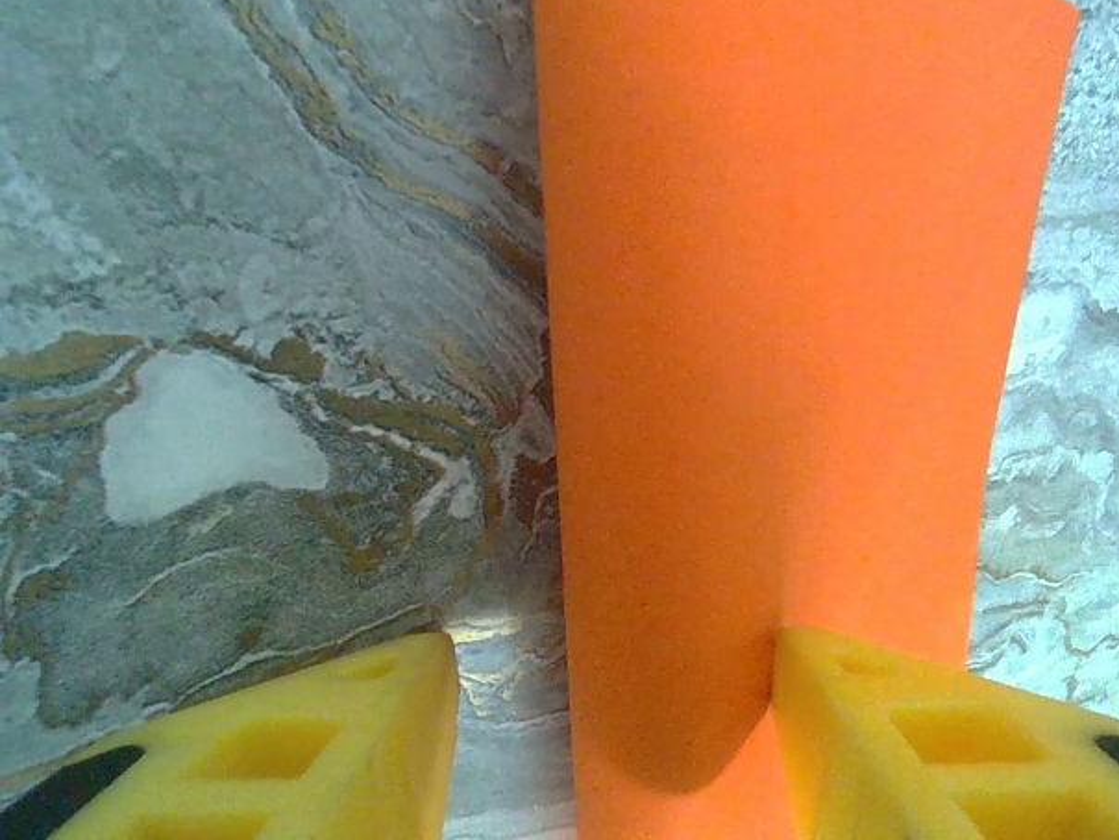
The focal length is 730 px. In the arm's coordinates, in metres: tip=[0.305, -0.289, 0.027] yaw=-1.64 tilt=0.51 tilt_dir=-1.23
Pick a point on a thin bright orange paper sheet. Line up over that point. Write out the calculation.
Thin bright orange paper sheet: pixel (796, 145)
Where the gripper would land: (599, 656)
Error right in the picture ≈ 0.026 m
Error up in the picture ≈ 0.065 m
Picture right, in the arm's axes = (cos(yaw), sin(yaw)) = (cos(-1.64), sin(-1.64)) = (-0.069, -0.998)
Picture up, in the arm's axes = (-sin(yaw), cos(yaw)) = (0.998, -0.069)
Move = error right × picture right + error up × picture up = 0.026 × (-0.069, -0.998) + 0.065 × (0.998, -0.069) = (0.063, -0.030) m
Goal = tip + move = (0.305, -0.289) + (0.063, -0.030) = (0.368, -0.319) m
Length of the move = √(0.063² + (-0.030)²) = 0.070 m
Lined up before the move (within 0.02 m)? 0.070 ≥ 0.02, so no
